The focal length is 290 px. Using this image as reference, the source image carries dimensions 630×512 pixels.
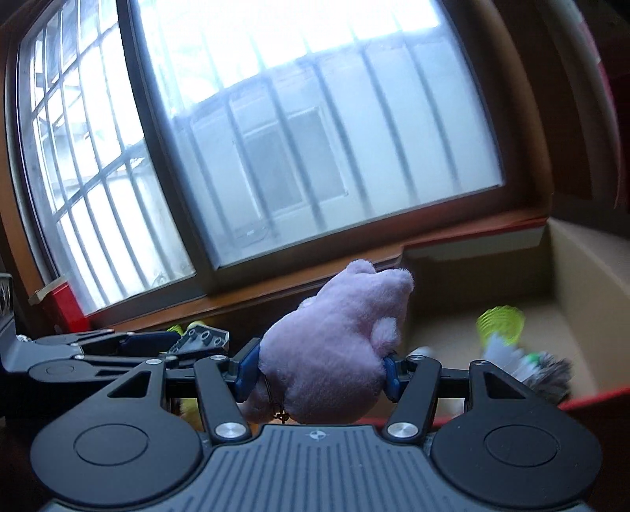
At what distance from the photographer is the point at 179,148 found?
0.577 meters

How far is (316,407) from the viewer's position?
0.096 metres

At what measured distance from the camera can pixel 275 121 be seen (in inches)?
24.69

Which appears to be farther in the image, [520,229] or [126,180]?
[126,180]

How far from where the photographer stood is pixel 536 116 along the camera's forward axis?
0.356m

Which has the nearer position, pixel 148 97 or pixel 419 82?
pixel 148 97

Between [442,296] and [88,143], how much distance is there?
1.074 meters

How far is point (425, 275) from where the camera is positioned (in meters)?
0.436

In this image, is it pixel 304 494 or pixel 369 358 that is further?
pixel 369 358

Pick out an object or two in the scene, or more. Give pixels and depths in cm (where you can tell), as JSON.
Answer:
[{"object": "fuzzy lilac plush toy", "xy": [335, 347], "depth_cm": 10.2}, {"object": "red-walled cardboard box", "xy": [571, 284]}]

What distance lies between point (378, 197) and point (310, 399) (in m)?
0.632

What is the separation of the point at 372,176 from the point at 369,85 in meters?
0.224

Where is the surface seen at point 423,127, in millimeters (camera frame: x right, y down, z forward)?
(247, -341, 599)

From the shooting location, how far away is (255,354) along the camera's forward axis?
0.109m

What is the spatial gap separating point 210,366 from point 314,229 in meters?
0.640

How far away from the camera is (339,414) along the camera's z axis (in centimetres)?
9.7

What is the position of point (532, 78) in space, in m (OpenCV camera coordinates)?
(0.369, -0.334, 0.317)

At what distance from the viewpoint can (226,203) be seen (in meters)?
0.702
